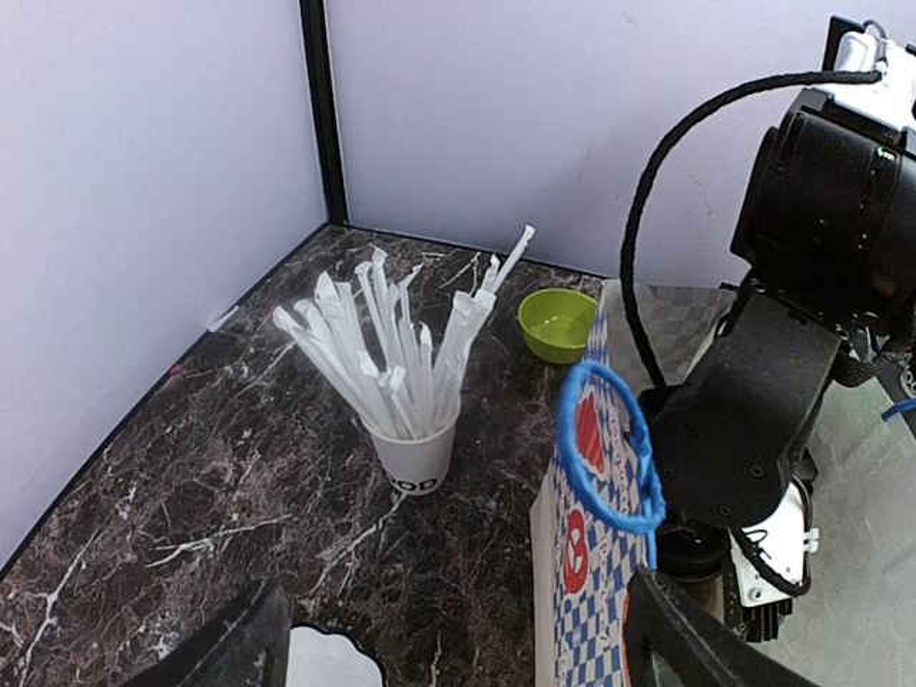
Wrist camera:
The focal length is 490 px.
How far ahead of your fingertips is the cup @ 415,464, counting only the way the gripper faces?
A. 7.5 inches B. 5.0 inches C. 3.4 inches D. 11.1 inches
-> D.
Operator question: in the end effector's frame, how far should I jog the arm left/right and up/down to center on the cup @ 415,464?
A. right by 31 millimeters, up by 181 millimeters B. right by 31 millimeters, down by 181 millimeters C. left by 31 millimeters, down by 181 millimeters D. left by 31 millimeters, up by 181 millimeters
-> C.
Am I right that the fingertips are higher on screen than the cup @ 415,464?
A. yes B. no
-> B.
